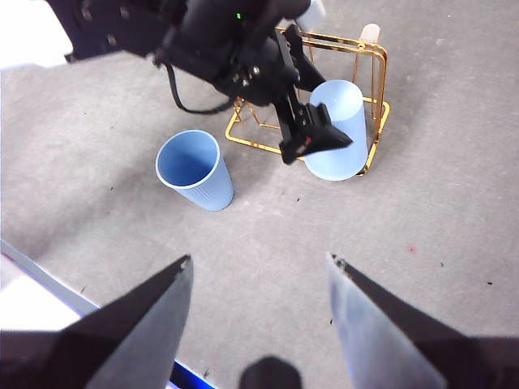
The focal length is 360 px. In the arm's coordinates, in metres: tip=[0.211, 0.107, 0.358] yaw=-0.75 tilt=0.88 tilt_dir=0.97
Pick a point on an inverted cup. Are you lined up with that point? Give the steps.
Inverted cup: at (351, 156)
Spot straight below the gripper: (317, 359)
Error right in the picture ≈ 0.057 m
Error up in the picture ≈ 0.210 m
Picture right, in the arm's axes = (cos(yaw), sin(yaw)) = (cos(-0.75), sin(-0.75)) = (0.732, -0.682)
Picture up, in the arm's axes = (-sin(yaw), cos(yaw)) = (0.682, 0.732)
Move = error right × picture right + error up × picture up = 0.057 × (0.732, -0.682) + 0.210 × (0.682, 0.732) = (0.185, 0.115) m
Goal = tip + move = (0.211, 0.107) + (0.185, 0.115) = (0.396, 0.222) m
Distance to move = √(0.185² + 0.115²) = 0.218 m
Lined up (within 0.02 m)? 0.218 ≥ 0.02, so no
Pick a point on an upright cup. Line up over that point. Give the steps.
Upright cup: at (194, 168)
Spot straight below the gripper: (317, 359)
Error right in the picture ≈ -0.156 m
Error up in the picture ≈ 0.244 m
Picture right, in the arm's axes = (cos(yaw), sin(yaw)) = (cos(-0.75), sin(-0.75)) = (0.732, -0.682)
Picture up, in the arm's axes = (-sin(yaw), cos(yaw)) = (0.682, 0.732)
Move = error right × picture right + error up × picture up = -0.156 × (0.732, -0.682) + 0.244 × (0.682, 0.732) = (0.052, 0.285) m
Goal = tip + move = (0.211, 0.107) + (0.052, 0.285) = (0.263, 0.392) m
Distance to move = √(0.052² + 0.285²) = 0.290 m
Lined up already (within 0.02 m)? 0.290 ≥ 0.02, so no
